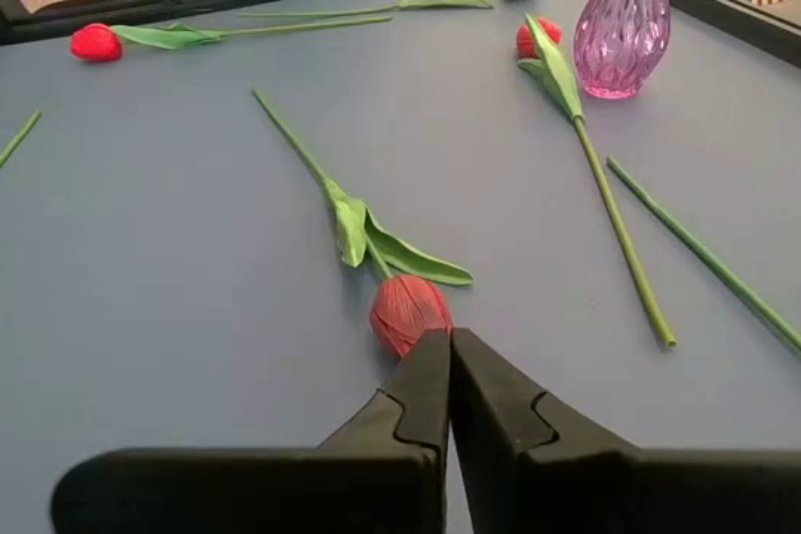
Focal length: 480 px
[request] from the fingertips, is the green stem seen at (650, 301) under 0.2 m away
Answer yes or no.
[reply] yes
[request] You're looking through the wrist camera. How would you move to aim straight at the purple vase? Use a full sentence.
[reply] Relative to where the gripper currently aims, the purple vase lies 0.132 m right and 0.094 m up.
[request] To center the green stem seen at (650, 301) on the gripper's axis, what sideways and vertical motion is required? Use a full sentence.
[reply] To line the gripper up with the green stem seen at (650, 301) in its own frame, it should move 0.098 m right and 0.032 m down.
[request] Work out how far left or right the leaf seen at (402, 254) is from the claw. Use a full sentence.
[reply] The lateral shift required before the jaws line up with the leaf seen at (402, 254) is 0.012 m left.
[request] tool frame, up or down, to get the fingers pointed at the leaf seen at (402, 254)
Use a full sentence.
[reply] For pointing at the leaf seen at (402, 254), the required vertical shift in the end effector's frame is down.
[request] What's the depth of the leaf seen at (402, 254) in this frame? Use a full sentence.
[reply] Judging by eye, the leaf seen at (402, 254) is 0.241 m from the camera.
